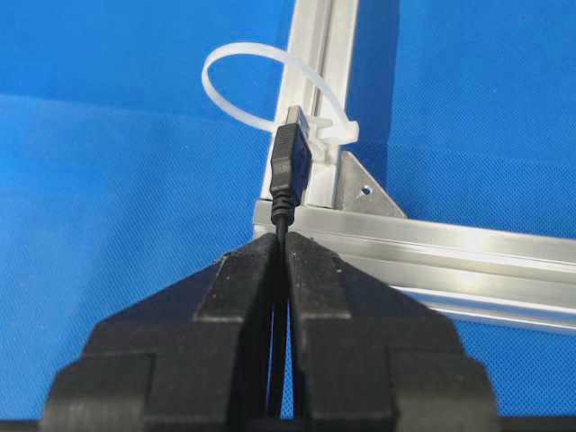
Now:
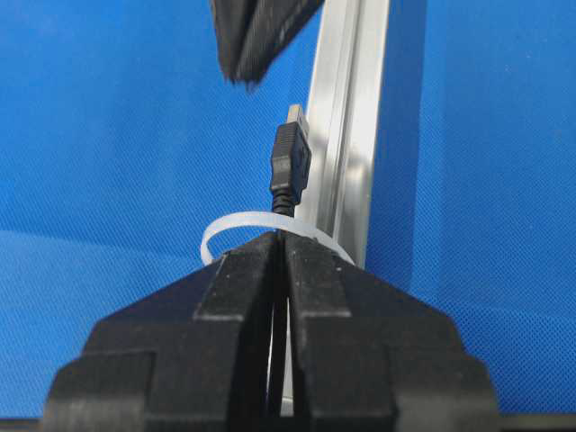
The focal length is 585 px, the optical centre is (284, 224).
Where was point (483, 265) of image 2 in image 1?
[452, 120]
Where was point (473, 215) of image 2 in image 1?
[445, 82]
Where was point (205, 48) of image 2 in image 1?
out of view
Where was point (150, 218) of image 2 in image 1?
[166, 88]
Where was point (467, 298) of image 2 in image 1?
[437, 146]
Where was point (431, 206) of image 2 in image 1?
[408, 75]
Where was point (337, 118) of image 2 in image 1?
out of view
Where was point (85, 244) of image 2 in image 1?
[111, 109]
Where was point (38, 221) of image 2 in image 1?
[71, 92]
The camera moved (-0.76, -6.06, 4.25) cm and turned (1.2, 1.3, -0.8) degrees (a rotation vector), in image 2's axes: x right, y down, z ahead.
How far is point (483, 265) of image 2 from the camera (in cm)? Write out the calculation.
In image 1: (452, 120)
Lens distortion: small
Without the rotation = (452, 120) rotated by (-1.2, -1.3, 0.8) degrees = (439, 135)
Disparity in y = 135 - 265 = -130 px
Pixels from centre = 135 - 224 = -89 px
Depth = (focal length * move down - pixels from centre * move ahead) / disparity = (585 * (-6.06) - (-89) * 4.25) / (-130) = (-3545.1 - (-378.25)) / (-130) = -3166.85 / (-130) = 24.4 cm
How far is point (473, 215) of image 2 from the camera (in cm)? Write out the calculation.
In image 1: (445, 82)
Lens distortion: small
Without the rotation = (445, 82) rotated by (-1.2, -1.3, 0.8) degrees = (432, 98)
Disparity in y = 98 - 215 = -117 px
Pixels from centre = 98 - 224 = -126 px
Depth = (focal length * move down - pixels from centre * move ahead) / disparity = (585 * (-6.06) - (-126) * 4.25) / (-117) = (-3545.1 - (-535.5)) / (-117) = -3009.6 / (-117) = 25.7 cm
